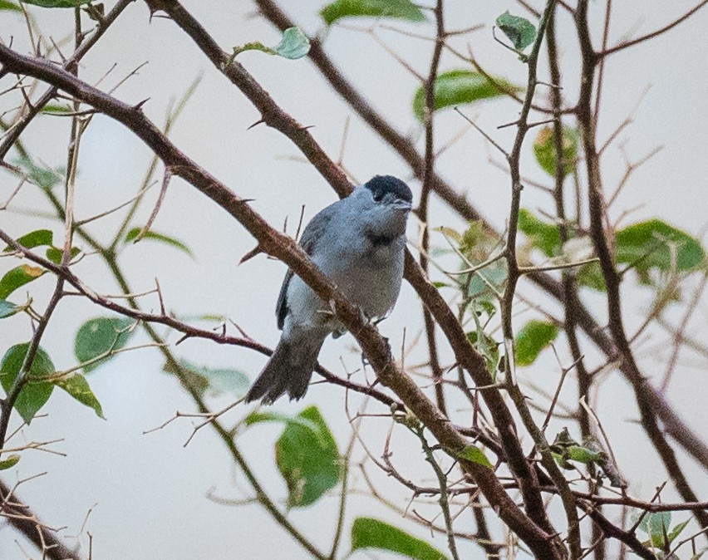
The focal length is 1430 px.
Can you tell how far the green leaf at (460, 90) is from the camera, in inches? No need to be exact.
26 in.
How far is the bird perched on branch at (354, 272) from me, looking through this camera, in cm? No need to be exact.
67 cm.
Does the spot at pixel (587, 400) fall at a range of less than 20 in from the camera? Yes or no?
No.
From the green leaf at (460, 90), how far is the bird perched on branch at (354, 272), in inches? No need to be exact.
4 in.
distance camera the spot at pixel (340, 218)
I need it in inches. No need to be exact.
27 in.
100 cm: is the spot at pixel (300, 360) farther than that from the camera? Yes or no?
No.
